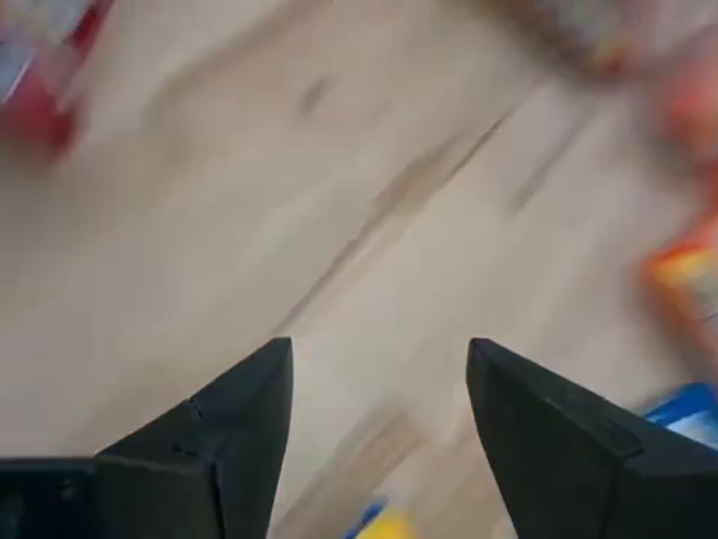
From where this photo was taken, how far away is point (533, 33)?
About 320 mm.
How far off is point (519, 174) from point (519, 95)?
About 54 mm.
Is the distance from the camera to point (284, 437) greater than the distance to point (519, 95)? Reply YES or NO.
NO.
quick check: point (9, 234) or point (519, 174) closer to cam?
Point (9, 234).
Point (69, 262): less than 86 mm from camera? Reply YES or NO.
NO.
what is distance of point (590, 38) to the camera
About 313 mm.
